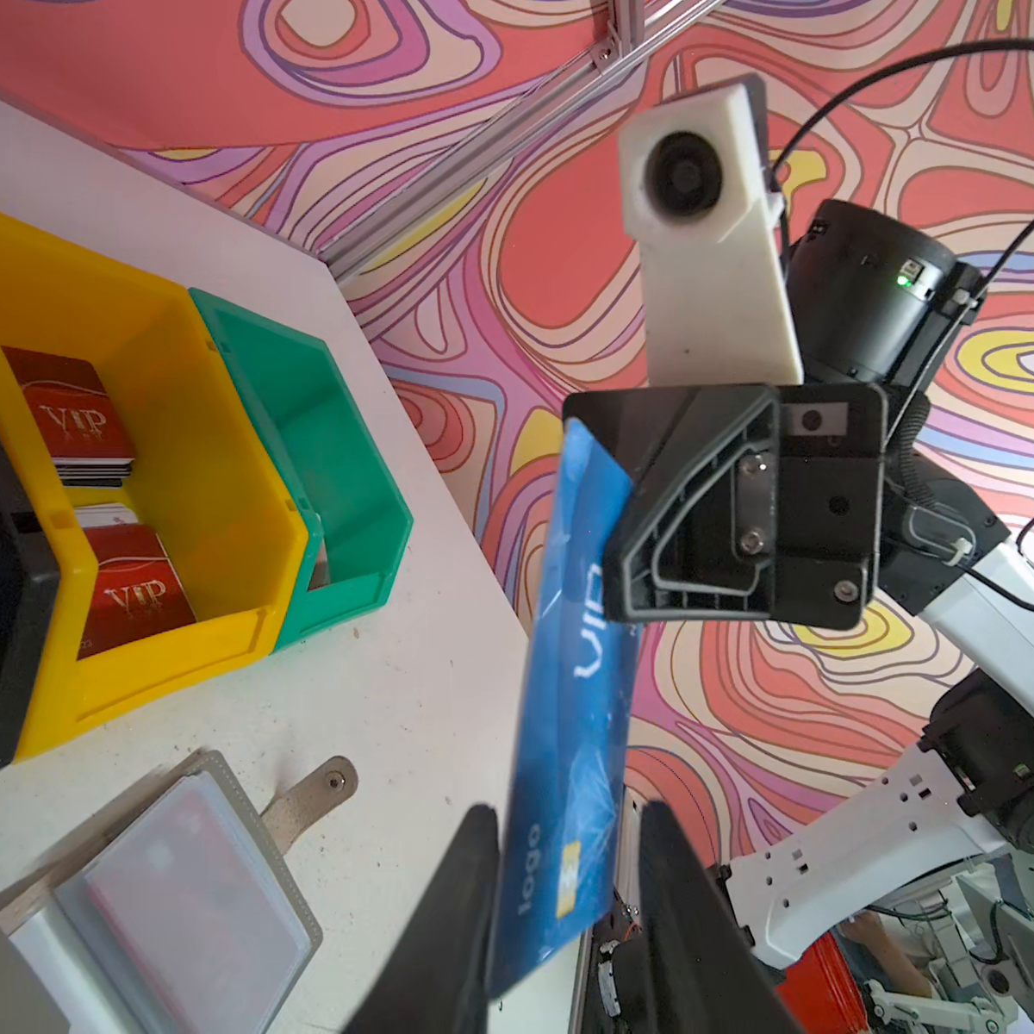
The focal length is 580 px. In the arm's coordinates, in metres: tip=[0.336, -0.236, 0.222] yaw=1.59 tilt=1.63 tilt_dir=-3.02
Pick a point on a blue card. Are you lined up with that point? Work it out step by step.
Blue card: pixel (569, 682)
Going straight down, the gripper lands at: (550, 849)
Gap right in the image: about -0.014 m (measured in the arm's xy plane; from this camera angle, the point appears right of the landing spot)
Gap up in the image: about 0.017 m
Image right, in the arm's axes = (cos(yaw), sin(yaw)) = (cos(1.59), sin(1.59)) = (-0.019, 1.000)
Image up, in the arm's axes = (-sin(yaw), cos(yaw)) = (-1.000, -0.019)
Move = gap right * image right + gap up * image up = -0.014 * (-0.019, 1.000) + 0.017 * (-1.000, -0.019) = (-0.017, -0.014) m
New position = tip + move = (0.336, -0.236) + (-0.017, -0.014) = (0.319, -0.250) m
Distance to move = sqrt((-0.017)^2 + (-0.014)^2) = 0.022 m
Lined up (within 0.02 m)? 0.022 >= 0.02, so no
